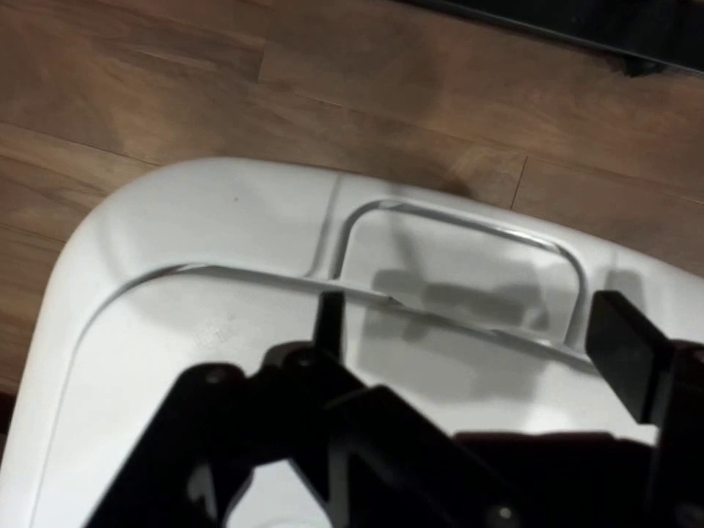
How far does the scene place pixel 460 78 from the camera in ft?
2.441

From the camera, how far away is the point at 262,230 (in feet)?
0.635

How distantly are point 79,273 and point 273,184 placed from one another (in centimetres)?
8.1

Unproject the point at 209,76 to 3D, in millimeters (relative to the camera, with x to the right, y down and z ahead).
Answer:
(-207, -274, 795)

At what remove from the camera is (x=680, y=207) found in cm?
72.0

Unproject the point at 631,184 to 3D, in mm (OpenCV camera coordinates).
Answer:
(383, -109, 725)

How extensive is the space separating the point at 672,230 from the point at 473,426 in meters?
0.677

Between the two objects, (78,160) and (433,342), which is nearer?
(433,342)

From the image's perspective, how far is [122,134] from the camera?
82.2 cm

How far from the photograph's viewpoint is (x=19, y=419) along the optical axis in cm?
21.9

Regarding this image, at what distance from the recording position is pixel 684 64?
24.85 inches

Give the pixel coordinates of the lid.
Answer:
(180, 351)

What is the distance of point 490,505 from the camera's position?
70 mm

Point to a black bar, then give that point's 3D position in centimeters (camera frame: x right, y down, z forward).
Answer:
(596, 26), at (29.5, -28.7, 64.0)

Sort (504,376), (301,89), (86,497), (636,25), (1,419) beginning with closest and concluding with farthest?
1. (504,376)
2. (86,497)
3. (636,25)
4. (301,89)
5. (1,419)

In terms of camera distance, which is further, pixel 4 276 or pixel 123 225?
pixel 4 276

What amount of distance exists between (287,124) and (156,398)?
638 mm

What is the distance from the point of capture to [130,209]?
20.1 cm

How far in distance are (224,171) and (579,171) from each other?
2.138 feet
